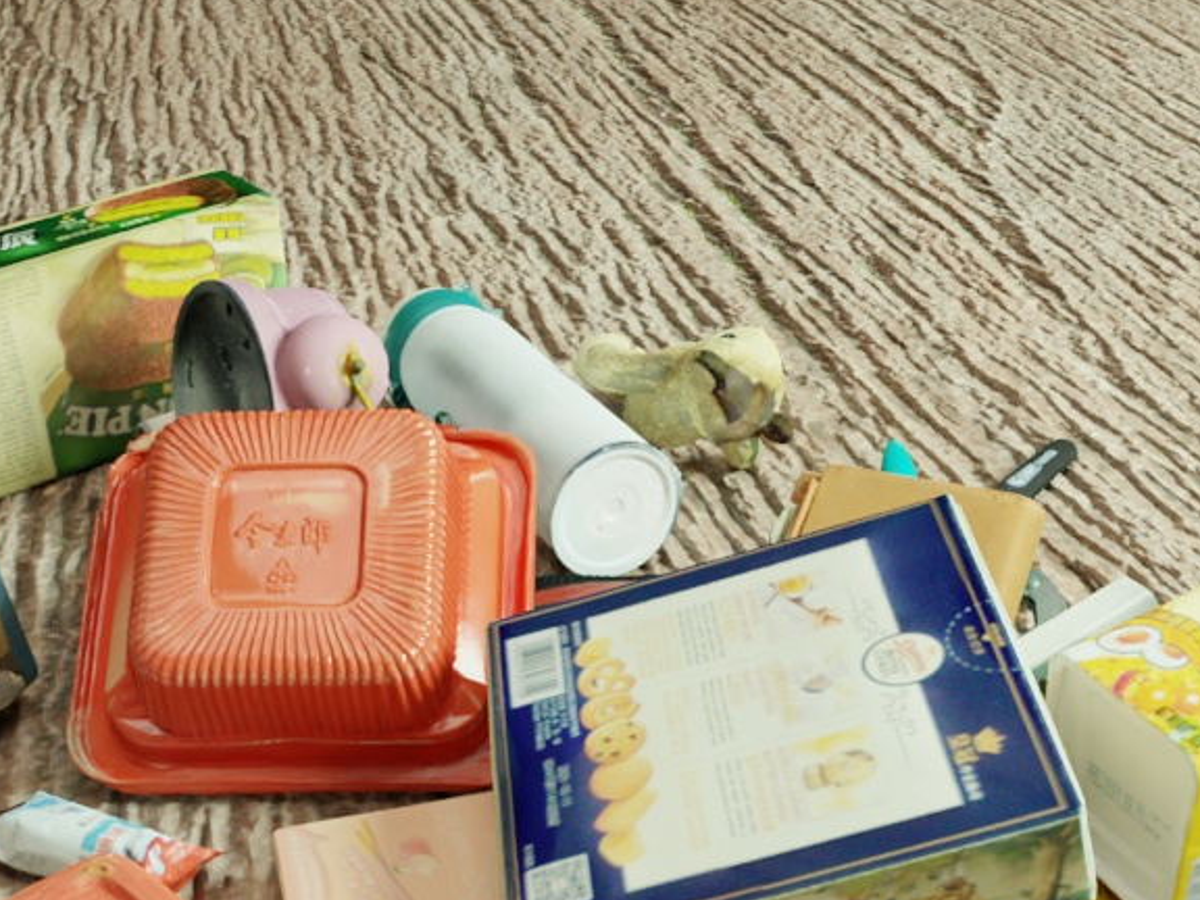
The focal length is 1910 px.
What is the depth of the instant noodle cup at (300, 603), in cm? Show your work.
Edge pixels: (84, 603), (531, 603)
Actual span parallel to the image plane: about 17.8 cm
Span in the image = 531 - 84 = 447 px
Depth = focal length * actual span / span in the image = 1910 * 17.8 / 447 = 76.1 cm
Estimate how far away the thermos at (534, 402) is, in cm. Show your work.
Edge pixels: (403, 301), (659, 552)
Actual span parallel to the image plane: about 17.6 cm
Span in the image = sqrt((659 - 403)^2 + (552 - 301)^2) = 359 px
Depth = focal length * actual span / span in the image = 1910 * 17.6 / 359 = 93.6 cm
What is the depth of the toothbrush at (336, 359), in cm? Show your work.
Edge pixels: (174, 343), (547, 368)
Actual span parallel to the image plane: about 19.9 cm
Span in the image = sqrt((547 - 174)^2 + (368 - 343)^2) = 374 px
Depth = focal length * actual span / span in the image = 1910 * 19.9 / 374 = 101.6 cm
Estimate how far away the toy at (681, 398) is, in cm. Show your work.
Edge pixels: (574, 376), (783, 363)
Actual span parallel to the image plane: about 10.2 cm
Span in the image = sqrt((783 - 574)^2 + (376 - 363)^2) = 209 px
Depth = focal length * actual span / span in the image = 1910 * 10.2 / 209 = 93.2 cm
